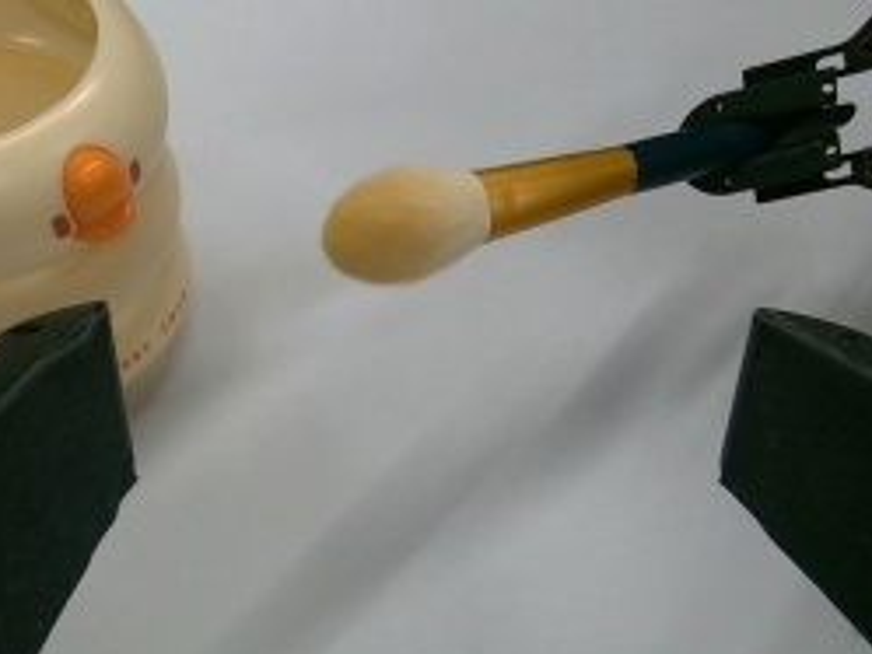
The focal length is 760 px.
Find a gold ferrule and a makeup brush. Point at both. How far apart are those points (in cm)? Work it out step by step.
Gold ferrule: at (551, 187), depth: about 17.2 cm
Makeup brush: at (418, 215), depth: about 14.9 cm
Offset across the image: about 3.4 cm
Depth offset = 17.2 - 14.9 = 2.3 cm
Straight-line distance = sqrt(offset across the image^2 + depth offset^2) = sqrt(3.4^2 + 2.3^2) = 4.1 cm
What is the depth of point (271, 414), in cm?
24.6
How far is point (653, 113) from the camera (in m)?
0.344
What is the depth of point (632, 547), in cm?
23.8
